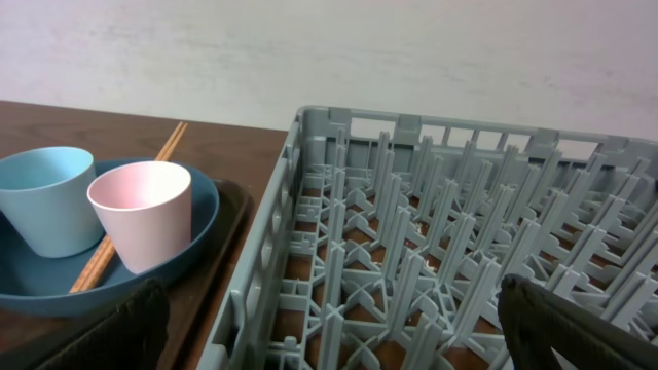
Do the gripper's fingertips sit more than 19 cm away from the light blue cup at (46, 174), measured in a straight line? True or false?
true
To reach the pink cup at (140, 194), does the brown serving tray at (24, 328) need to go left or right, judging by the image?
right
left or right: the large round blue plate at (37, 278) position relative to gripper in the image?
left
which way vertically in the image should the gripper go to move toward the brown serving tray at (24, 328), down or up?
down
Should the large round blue plate at (37, 278) go down or up in the frame in order to reach the light blue cup at (46, 174)?
up
To get the pink cup at (140, 194) to the large round blue plate at (37, 278), which way does it have to go in the frame: down or up?
down
